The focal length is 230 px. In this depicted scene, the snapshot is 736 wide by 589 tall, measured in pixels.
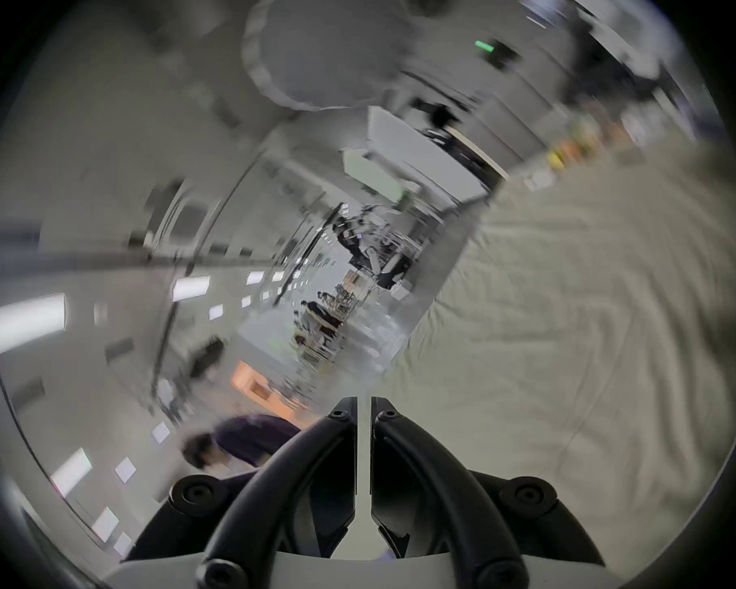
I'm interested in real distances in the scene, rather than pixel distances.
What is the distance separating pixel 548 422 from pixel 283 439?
0.910 meters

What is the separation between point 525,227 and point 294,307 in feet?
19.227

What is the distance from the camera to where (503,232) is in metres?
0.582

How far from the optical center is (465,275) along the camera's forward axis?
2.310 feet

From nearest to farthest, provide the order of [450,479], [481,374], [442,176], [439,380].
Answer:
[450,479] < [481,374] < [439,380] < [442,176]

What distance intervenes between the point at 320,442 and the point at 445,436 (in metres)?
0.477

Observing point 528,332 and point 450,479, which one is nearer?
point 450,479

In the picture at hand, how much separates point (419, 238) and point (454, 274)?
312.1 centimetres

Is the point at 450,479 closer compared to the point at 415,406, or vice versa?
the point at 450,479

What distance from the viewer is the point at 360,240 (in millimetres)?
3969

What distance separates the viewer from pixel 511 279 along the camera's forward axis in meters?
0.475

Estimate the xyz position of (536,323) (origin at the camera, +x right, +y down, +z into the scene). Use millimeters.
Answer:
(309, 51, 351)

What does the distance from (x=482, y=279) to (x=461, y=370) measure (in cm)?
26.3

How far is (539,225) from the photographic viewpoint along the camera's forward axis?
0.434 metres

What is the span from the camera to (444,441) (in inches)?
16.59

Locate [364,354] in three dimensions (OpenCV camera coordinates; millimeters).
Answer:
(-61, 984, 3675)

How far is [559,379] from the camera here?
25.2cm

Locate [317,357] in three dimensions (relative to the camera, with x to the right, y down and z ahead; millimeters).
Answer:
(-1354, 1700, 5957)

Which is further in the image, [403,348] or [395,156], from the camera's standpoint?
[395,156]

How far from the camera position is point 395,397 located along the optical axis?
771mm

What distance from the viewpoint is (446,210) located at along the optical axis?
294.0 cm

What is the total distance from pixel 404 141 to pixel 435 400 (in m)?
2.828

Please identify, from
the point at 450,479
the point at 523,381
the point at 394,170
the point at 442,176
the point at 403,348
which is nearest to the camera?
the point at 450,479
